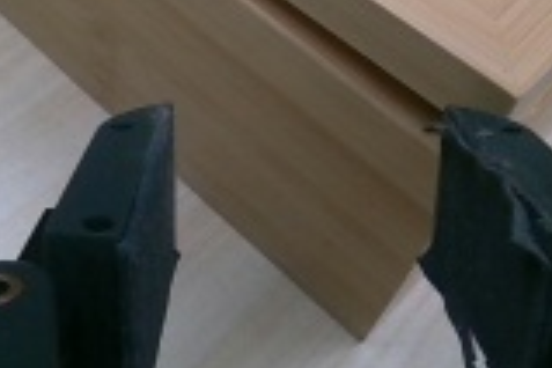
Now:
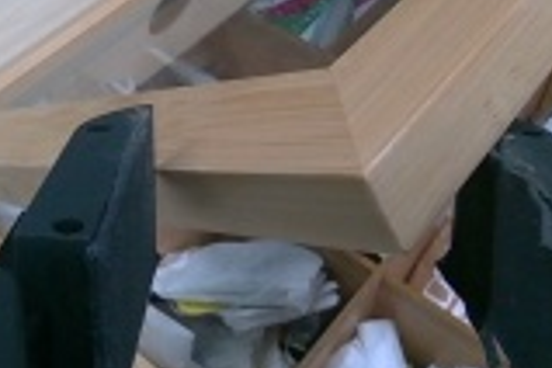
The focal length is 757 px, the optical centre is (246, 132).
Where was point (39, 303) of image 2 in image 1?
on the gripper
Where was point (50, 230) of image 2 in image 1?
on the gripper
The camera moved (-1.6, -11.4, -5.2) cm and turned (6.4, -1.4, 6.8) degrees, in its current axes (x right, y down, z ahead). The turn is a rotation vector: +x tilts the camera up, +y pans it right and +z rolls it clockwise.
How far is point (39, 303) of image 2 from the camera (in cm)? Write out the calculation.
Match in image 1: it moves with the camera, so can't triangulate
Estimated depth ≈ 7.3 cm
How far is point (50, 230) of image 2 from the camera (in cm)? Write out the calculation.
Match in image 1: it moves with the camera, so can't triangulate
Estimated depth ≈ 7.3 cm
